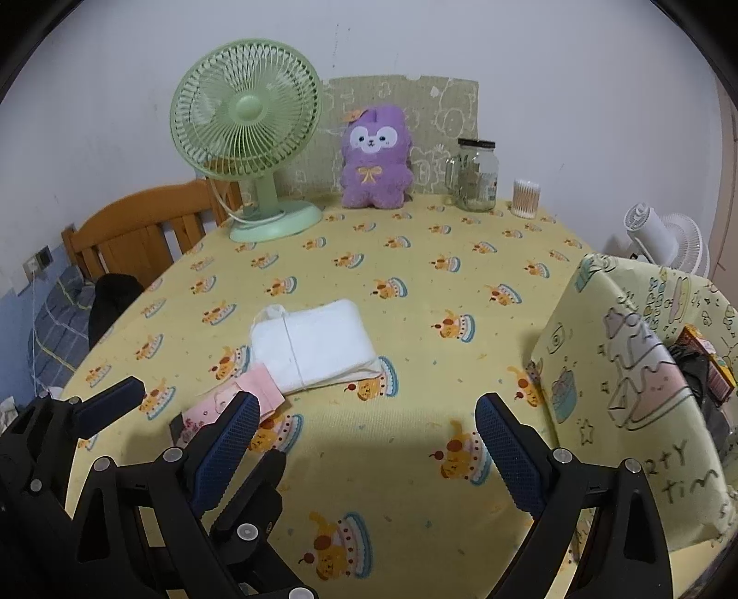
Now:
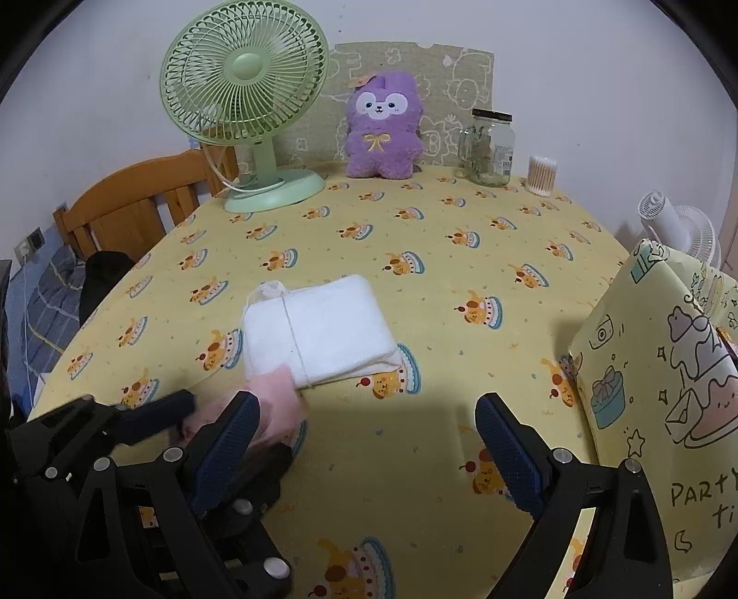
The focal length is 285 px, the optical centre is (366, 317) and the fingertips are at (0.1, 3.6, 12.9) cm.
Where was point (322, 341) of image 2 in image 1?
[316, 353]
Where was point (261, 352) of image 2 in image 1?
[265, 362]
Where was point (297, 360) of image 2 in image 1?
[295, 368]
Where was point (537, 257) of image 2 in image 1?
[513, 277]
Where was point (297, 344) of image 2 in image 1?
[295, 355]
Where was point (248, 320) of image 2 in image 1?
[255, 336]
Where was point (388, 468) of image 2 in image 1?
[368, 455]
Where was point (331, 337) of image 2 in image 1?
[323, 350]
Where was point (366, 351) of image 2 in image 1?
[351, 360]
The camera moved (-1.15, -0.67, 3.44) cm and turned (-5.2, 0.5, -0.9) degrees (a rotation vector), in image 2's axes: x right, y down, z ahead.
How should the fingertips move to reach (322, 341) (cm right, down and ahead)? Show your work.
Same point in image 1: (316, 353)
Lens distortion: small
Without the rotation = (316, 353) rotated by (5.2, -0.5, 0.9) degrees = (313, 326)
Disparity in y = 326 − 341 = -15 px
Pixels from centre = 326 − 317 = 9 px
Depth = (focal length × move down − pixels from centre × move ahead) ÷ disparity = (285 × (-0.67) − 9 × 3.44) ÷ (-15) = (-190.95 − 30.96) ÷ (-15) = -221.91 ÷ (-15) = 14.8 cm
Right of the camera = (x − centre x) × depth ÷ focal length = (322 − 366) × 14.8 ÷ 285 = -2.3 cm
Down from the camera = (y − centre y) × depth ÷ focal length = (341 − 317) × 14.8 ÷ 285 = 1.2 cm
Offset = (right, down, depth) − fingertips = (-2.3, 1.2, 14.8) − (0.1, 3.6, 12.9) = (-2.4, -2.4, 1.9) cm
Would closing now pinch that exact spot? no
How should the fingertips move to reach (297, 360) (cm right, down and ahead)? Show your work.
Same point in image 1: (295, 368)
Lens distortion: small
Without the rotation = (295, 368) rotated by (5.2, -0.5, 0.9) degrees = (293, 341)
Disparity in y = 341 − 360 = -19 px
Pixels from centre = 341 − 317 = 24 px
Depth = (focal length × move down − pixels from centre × move ahead) ÷ disparity = (285 × (-0.67) − 24 × 3.44) ÷ (-19) = (-190.95 − 82.56) ÷ (-19) = -273.51 ÷ (-19) = 14.4 cm
Right of the camera = (x − centre x) × depth ÷ focal length = (297 − 366) × 14.4 ÷ 285 = -3.5 cm
Down from the camera = (y − centre y) × depth ÷ focal length = (360 − 317) × 14.4 ÷ 285 = 2.2 cm
Offset = (right, down, depth) − fingertips = (-3.5, 2.2, 14.4) − (0.1, 3.6, 12.9) = (-3.6, -1.4, 1.5) cm
Would closing now pinch that exact spot? no
